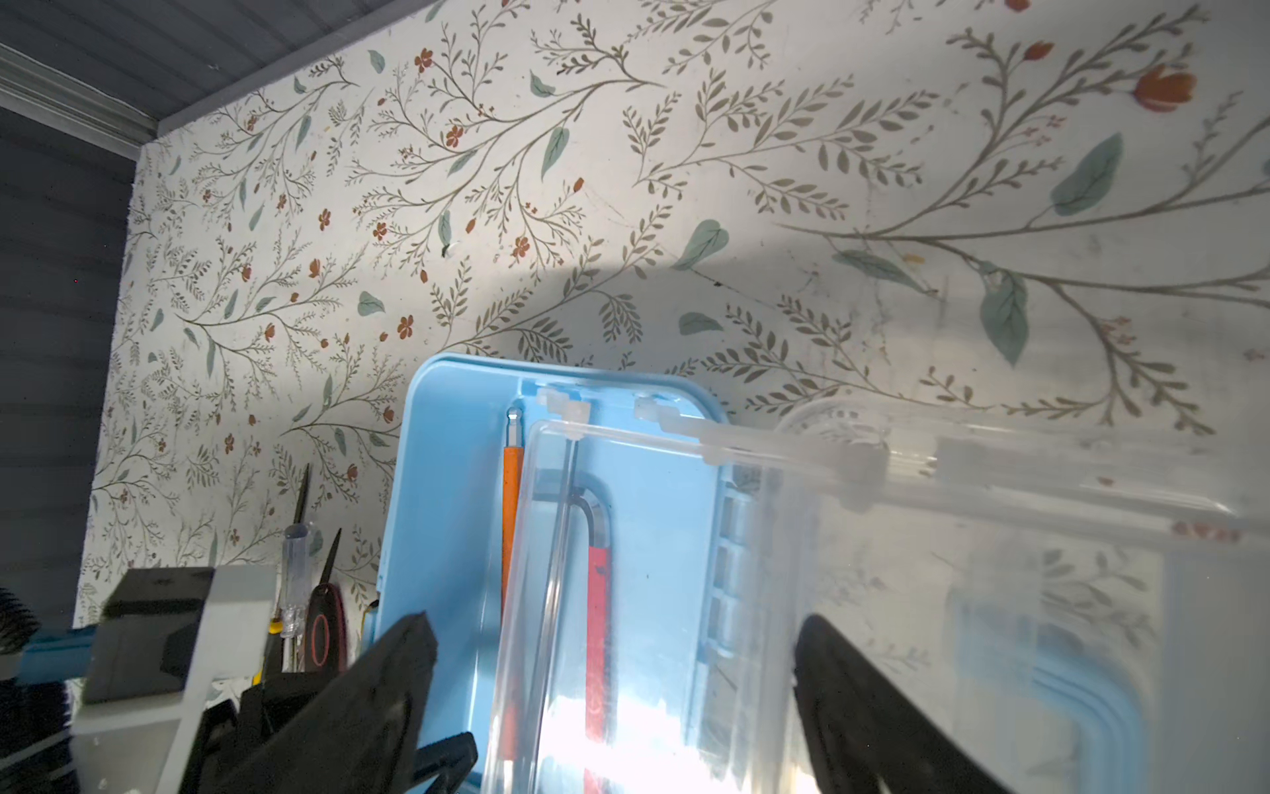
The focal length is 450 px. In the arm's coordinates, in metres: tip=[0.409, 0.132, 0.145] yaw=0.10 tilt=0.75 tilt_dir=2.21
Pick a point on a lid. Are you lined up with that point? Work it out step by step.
Lid: at (1034, 569)
Spot straight below the gripper: (724, 544)
Gap right in the image: about 0.112 m
Gap up in the image: about -0.001 m
Image right, in the arm's axes = (cos(yaw), sin(yaw)) = (cos(0.10), sin(0.10)) = (0.995, 0.100)
Image up, in the arm's axes = (-sin(yaw), cos(yaw)) = (-0.100, 0.995)
Move = gap right * image right + gap up * image up = 0.112 * (0.995, 0.100) + (-0.001) * (-0.100, 0.995) = (0.112, 0.010) m
Target = tip + move = (0.409, 0.132) + (0.112, 0.010) = (0.521, 0.142) m
Length of the move = sqrt(0.112^2 + 0.010^2) = 0.112 m
Lined up (within 0.02 m)? 0.112 >= 0.02, so no
